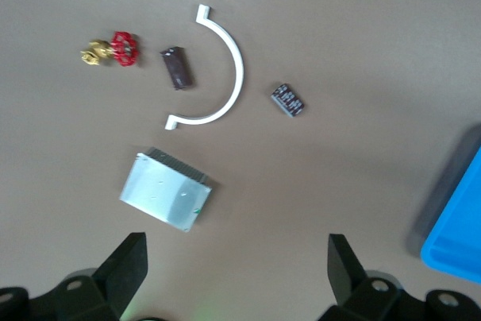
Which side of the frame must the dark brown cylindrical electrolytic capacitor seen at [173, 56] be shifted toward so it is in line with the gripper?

Right.

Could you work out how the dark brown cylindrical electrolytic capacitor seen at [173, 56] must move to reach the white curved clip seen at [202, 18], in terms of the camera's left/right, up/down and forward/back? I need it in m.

Right by 0.045 m, up by 0.053 m and back by 0.011 m.

